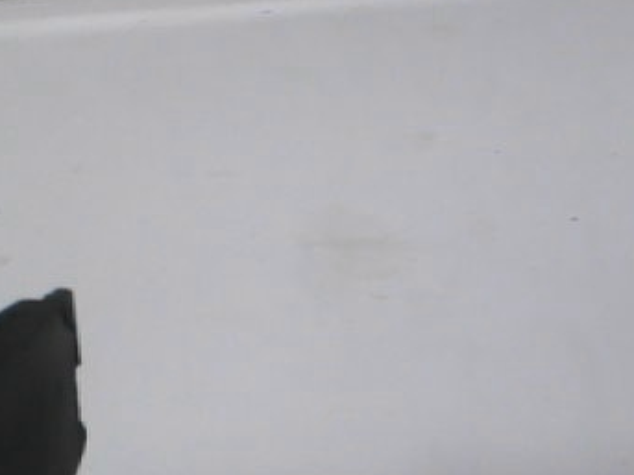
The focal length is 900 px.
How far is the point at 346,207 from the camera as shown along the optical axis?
0.34 meters

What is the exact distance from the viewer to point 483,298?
1.081ft

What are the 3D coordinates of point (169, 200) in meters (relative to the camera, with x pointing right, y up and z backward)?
(-0.055, 0.014, -0.348)

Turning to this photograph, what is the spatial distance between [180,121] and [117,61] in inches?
1.50

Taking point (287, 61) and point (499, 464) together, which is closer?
point (499, 464)

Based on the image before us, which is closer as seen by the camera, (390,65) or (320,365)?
(320,365)

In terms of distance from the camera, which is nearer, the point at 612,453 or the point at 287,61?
the point at 612,453

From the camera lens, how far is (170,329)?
0.33 metres

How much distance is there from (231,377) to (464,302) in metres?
0.09

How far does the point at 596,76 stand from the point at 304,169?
0.12m

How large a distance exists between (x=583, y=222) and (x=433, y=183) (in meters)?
0.06

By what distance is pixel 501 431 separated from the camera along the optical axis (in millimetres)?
314

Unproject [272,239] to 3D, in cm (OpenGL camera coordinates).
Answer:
(-1.6, -0.1, -34.1)

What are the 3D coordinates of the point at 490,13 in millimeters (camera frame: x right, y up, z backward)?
(73, 94, -371)

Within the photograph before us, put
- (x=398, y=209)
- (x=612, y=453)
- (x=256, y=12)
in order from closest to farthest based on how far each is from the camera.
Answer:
(x=612, y=453) → (x=398, y=209) → (x=256, y=12)

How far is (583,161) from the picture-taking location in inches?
13.62

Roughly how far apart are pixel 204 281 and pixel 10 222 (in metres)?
0.08

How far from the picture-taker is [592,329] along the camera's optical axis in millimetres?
324

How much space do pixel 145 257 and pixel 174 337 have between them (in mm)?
32

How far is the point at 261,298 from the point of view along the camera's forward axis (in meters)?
0.33

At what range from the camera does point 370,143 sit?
13.88 inches

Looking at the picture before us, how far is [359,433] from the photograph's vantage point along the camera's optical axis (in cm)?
31.6

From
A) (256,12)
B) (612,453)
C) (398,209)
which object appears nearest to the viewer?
(612,453)
